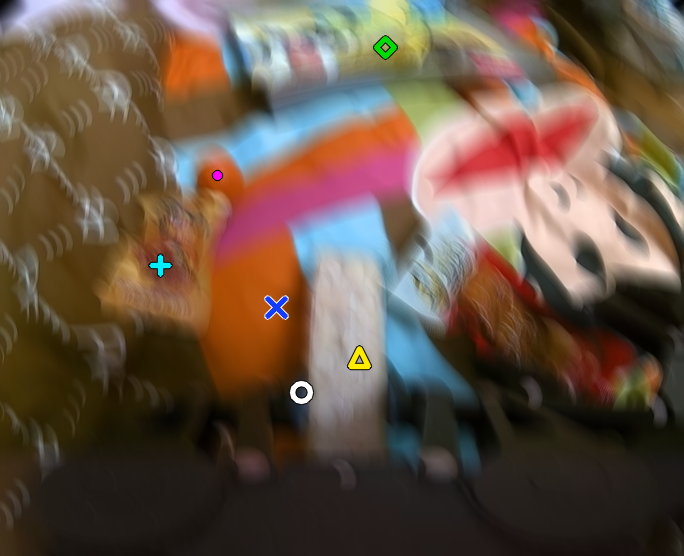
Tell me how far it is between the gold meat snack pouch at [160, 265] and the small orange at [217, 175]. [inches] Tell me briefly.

3.0 in

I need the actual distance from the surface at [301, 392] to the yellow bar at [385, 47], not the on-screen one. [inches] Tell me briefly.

Best guess: 10.5 in.

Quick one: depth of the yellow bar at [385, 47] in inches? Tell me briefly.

Approximately 8.2 in.

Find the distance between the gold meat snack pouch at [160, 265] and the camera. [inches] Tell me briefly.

That's 6.3 in.

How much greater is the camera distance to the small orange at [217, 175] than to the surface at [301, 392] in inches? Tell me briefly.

Around 3.2 in deeper.

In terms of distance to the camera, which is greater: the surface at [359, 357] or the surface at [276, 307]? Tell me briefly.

Farther: the surface at [276, 307]

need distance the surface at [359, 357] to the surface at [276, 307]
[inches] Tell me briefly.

About 2.7 in.

